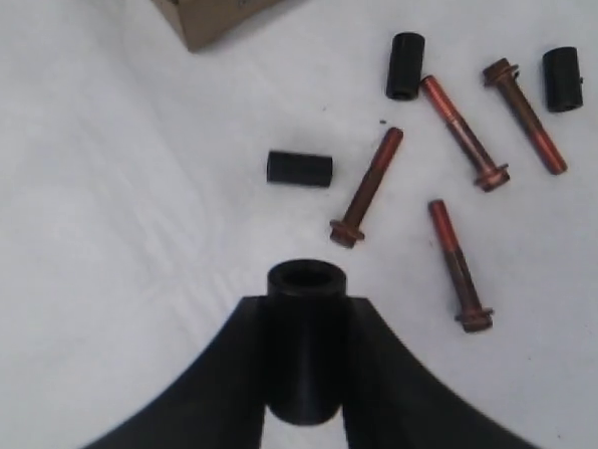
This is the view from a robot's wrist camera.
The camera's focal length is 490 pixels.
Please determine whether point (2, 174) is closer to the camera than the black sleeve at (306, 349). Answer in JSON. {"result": false}
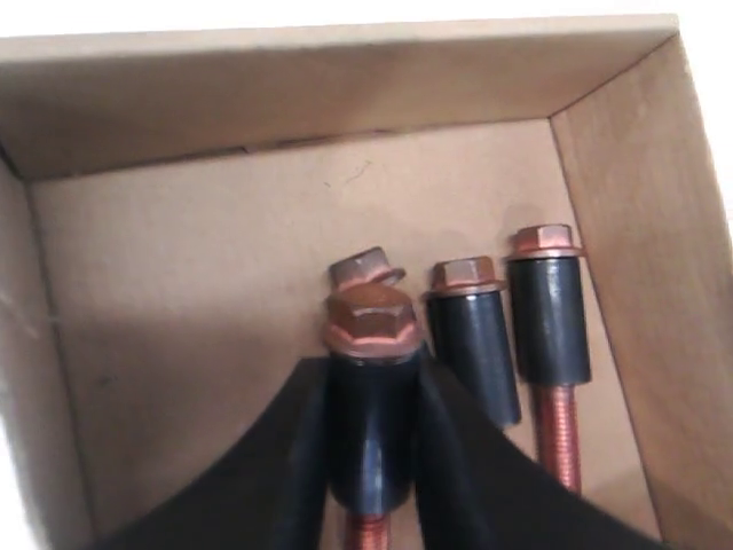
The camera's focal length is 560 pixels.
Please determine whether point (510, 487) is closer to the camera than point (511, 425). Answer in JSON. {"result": true}
